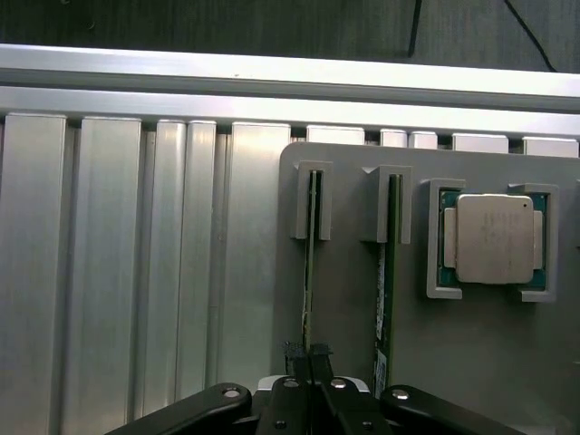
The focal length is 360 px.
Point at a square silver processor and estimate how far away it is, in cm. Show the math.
Location: (494, 240)
Endpoints: (495, 195), (495, 284)
Span in pixels = 284 − 195 = 89 px
True span ≈ 4.3 cm
Depth = focal length × true span / span in pixels = 360 × 4.3 / 89 = 17.4 cm
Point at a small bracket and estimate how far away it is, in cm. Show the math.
Location: (379, 177)
Endpoints: (386, 241), (389, 166)
Span in pixels = √((389 − 386)² + (241 − 166)²) = 75 px
True span ≈ 3.4 cm
Depth = focal length × true span / span in pixels = 360 × 3.4 / 75 = 16.3 cm
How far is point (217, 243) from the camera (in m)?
0.19
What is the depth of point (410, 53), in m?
1.07
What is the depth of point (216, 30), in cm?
104.0
